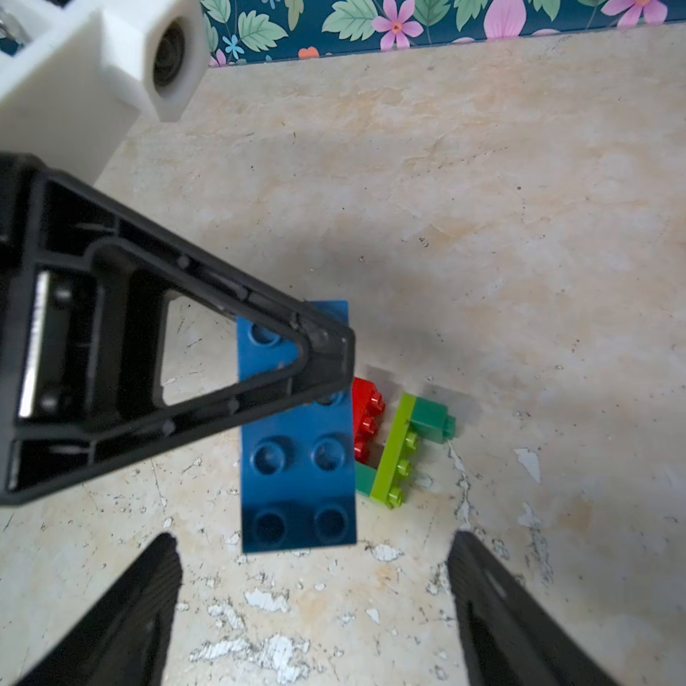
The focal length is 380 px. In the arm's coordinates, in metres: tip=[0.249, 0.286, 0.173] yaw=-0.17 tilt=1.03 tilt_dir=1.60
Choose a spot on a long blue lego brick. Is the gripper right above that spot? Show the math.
Long blue lego brick: pixel (298, 468)
Spot straight below the gripper: (319, 556)
Offset right in the image ≈ -0.004 m
Offset up in the image ≈ 0.021 m
Image right, in the arm's axes = (cos(yaw), sin(yaw)) = (cos(-0.17), sin(-0.17)) = (0.986, -0.169)
Image up, in the arm's axes = (-sin(yaw), cos(yaw)) = (0.169, 0.986)
Move = offset right * image right + offset up * image up = -0.004 * (0.986, -0.169) + 0.021 * (0.169, 0.986) = (0.000, 0.021) m
Target = tip + move = (0.249, 0.286) + (0.000, 0.021) = (0.249, 0.307) m
Length of the move = sqrt(0.000^2 + 0.021^2) = 0.021 m
Lined up (within 0.02 m)? 0.021 >= 0.02, so no
